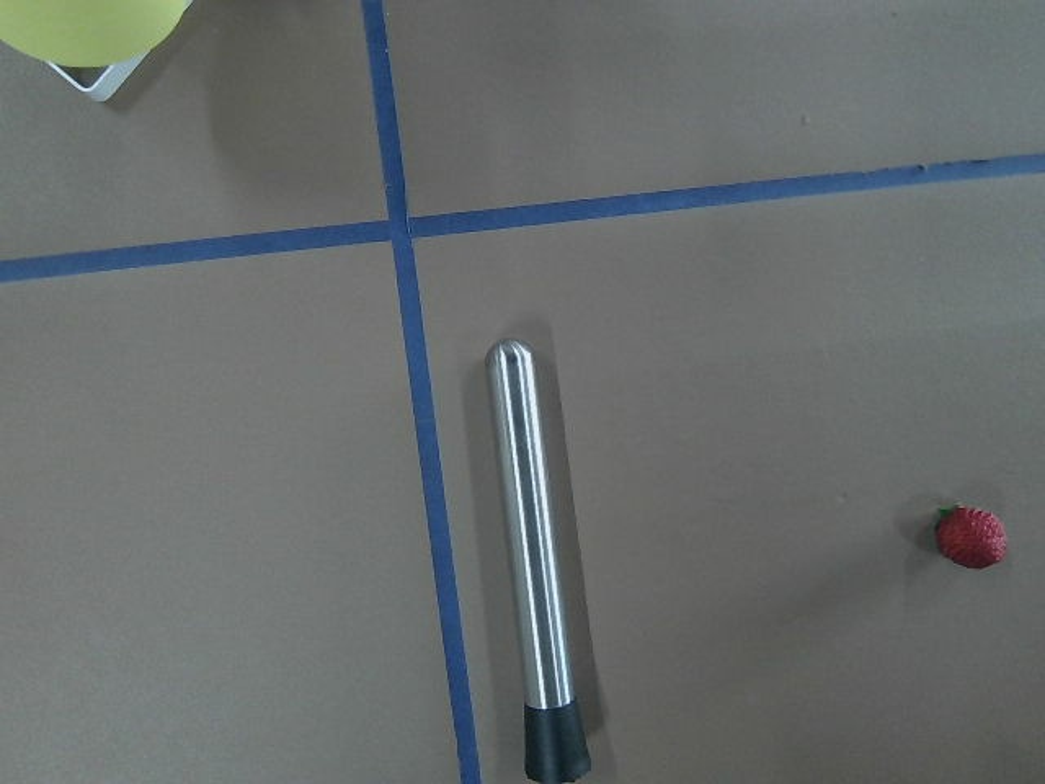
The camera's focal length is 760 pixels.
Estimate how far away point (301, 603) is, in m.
0.365
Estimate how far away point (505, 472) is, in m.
0.364
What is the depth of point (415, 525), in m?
0.369
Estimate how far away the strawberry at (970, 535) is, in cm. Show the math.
Real span ~ 2.7 cm
Edge pixels: (965, 565), (976, 510)
Apparent span = sqrt((976 - 965)**2 + (565 - 510)**2) = 56 px
Depth = focal length * real span / apparent span = 760 * 2.7 / 56 = 36.6 cm
